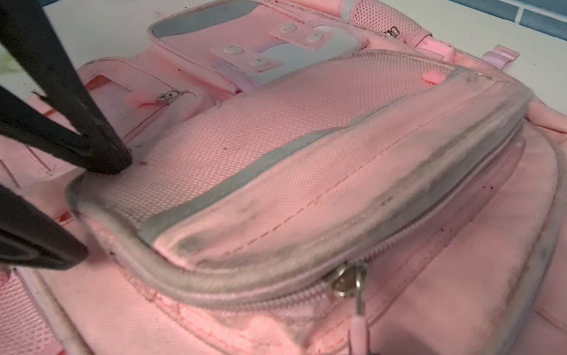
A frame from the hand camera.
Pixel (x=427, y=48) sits 310 mm from the camera.
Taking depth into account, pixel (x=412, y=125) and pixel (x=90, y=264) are 137 mm apart.
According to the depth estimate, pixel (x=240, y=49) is 334 mm from the camera.
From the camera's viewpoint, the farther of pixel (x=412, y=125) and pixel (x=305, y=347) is pixel (x=412, y=125).
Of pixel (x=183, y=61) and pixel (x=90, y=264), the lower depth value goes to pixel (x=90, y=264).
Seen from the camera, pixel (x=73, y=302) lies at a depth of 151 mm.
